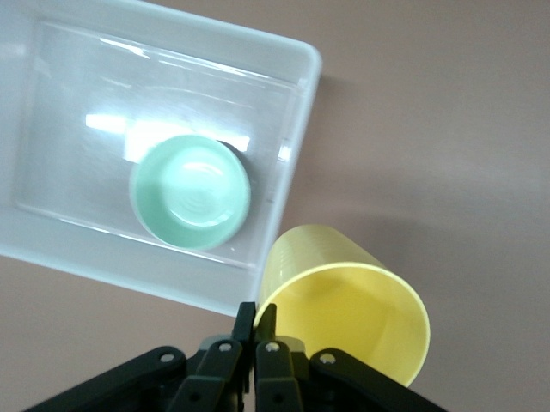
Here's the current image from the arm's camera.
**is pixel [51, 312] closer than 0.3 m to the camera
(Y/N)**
N

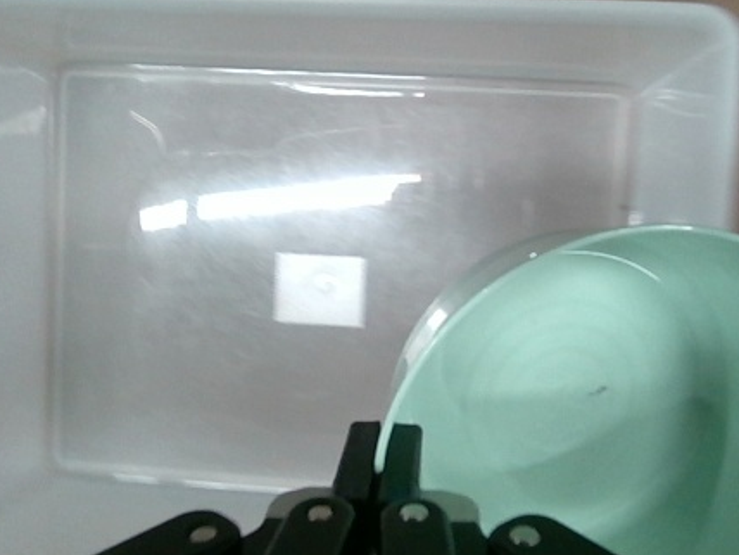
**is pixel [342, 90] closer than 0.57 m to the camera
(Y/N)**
Y

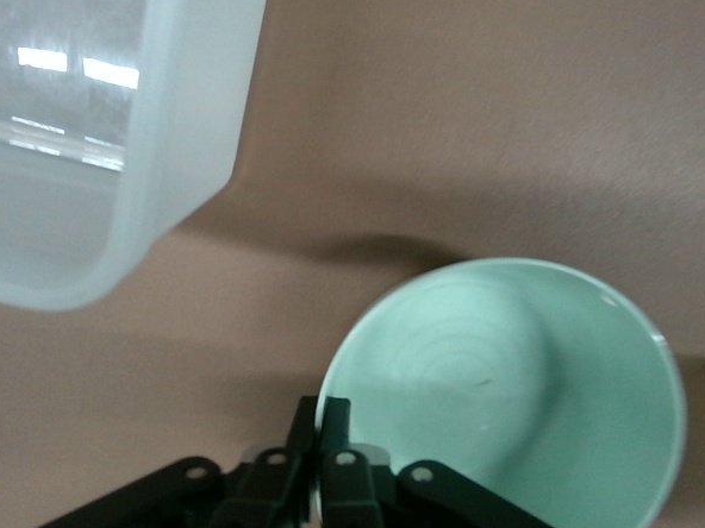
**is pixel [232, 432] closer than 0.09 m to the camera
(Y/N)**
N

